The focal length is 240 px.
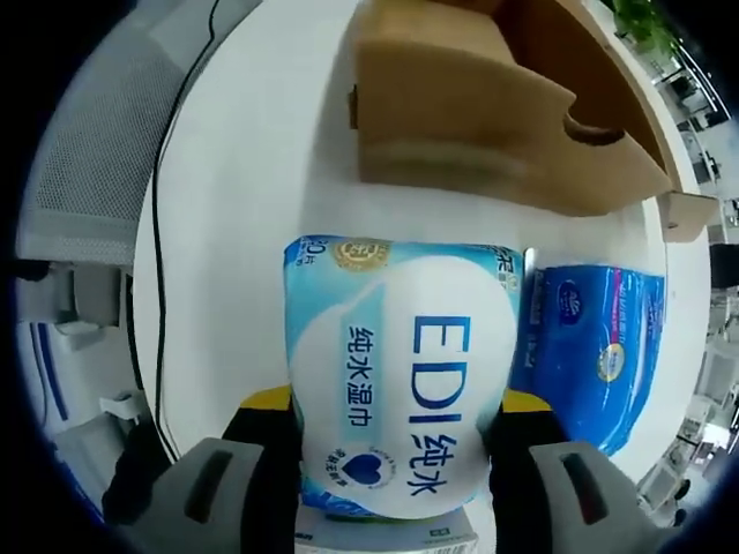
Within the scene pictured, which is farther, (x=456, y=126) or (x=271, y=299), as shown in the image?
(x=271, y=299)

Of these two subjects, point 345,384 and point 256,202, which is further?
point 256,202

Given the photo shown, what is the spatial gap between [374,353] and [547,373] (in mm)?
105

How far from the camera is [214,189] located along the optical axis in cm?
12.0

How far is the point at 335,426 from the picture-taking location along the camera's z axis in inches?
2.63

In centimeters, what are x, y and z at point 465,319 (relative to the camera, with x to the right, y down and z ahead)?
(2.3, 1.1, 7.0)

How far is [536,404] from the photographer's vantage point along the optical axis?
76mm

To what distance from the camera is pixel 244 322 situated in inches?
4.77

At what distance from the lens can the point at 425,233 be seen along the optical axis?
12.9 centimetres

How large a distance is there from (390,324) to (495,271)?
3.8cm

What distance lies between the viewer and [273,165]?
123mm

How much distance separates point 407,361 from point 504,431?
0.149 ft

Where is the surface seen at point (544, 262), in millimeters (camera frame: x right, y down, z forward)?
(100, -12, 133)

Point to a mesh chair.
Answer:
(99,163)

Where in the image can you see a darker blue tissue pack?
(594, 353)

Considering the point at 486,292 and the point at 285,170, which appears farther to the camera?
the point at 285,170

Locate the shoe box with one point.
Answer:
[498,109]

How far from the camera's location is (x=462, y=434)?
0.069 meters

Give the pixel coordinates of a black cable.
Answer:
(155, 208)

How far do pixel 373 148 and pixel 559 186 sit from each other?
96 mm

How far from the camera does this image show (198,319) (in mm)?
119
